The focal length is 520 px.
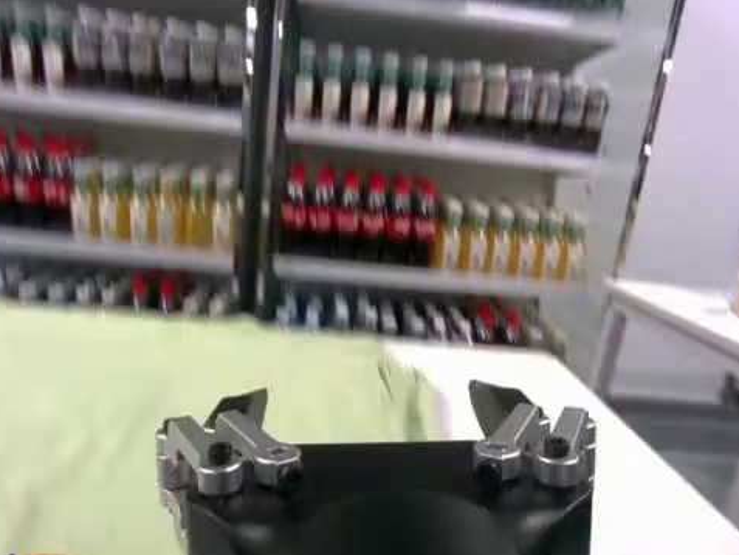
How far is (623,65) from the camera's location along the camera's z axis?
1320 millimetres

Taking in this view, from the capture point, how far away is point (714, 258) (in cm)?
229.8

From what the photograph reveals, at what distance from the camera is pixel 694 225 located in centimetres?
223.4

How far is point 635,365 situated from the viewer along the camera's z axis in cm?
221.7

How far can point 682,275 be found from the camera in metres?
2.303

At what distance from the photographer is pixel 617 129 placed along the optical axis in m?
1.348
